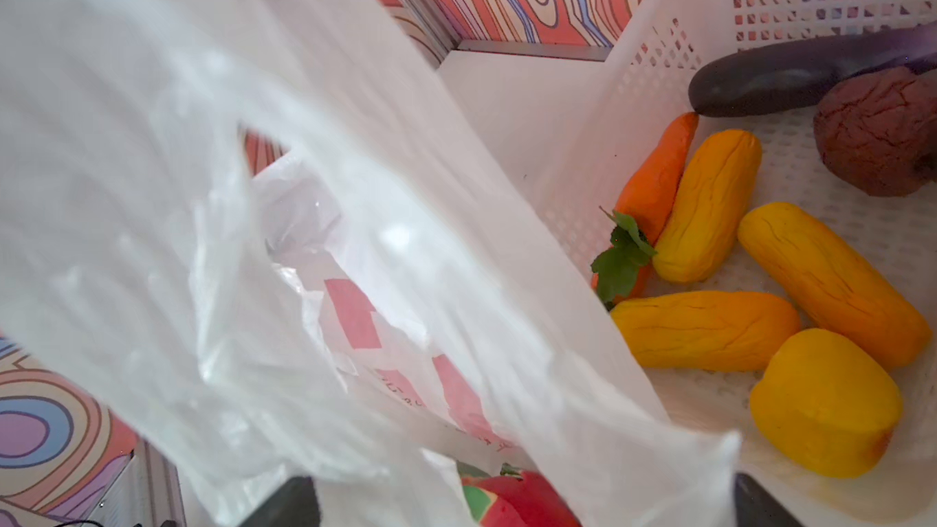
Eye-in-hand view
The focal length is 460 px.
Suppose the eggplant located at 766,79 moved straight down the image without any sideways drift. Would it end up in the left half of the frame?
no
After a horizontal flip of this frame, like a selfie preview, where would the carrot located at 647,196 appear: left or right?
left
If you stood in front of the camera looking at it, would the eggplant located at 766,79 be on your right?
no
